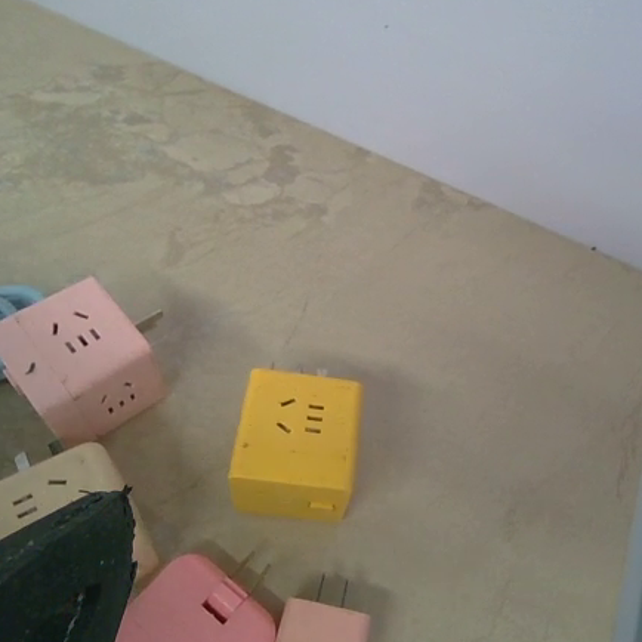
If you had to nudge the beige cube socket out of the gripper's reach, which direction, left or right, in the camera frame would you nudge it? Left
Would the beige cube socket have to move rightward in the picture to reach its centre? Yes
